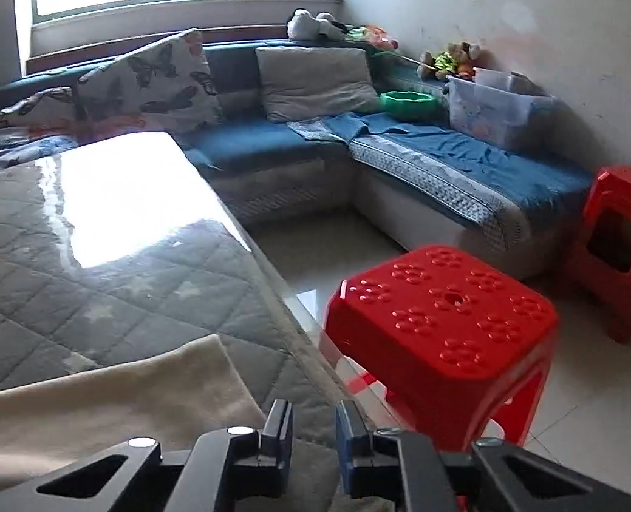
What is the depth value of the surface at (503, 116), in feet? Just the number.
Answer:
5.6
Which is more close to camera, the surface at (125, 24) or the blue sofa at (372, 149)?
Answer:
blue sofa at (372, 149)
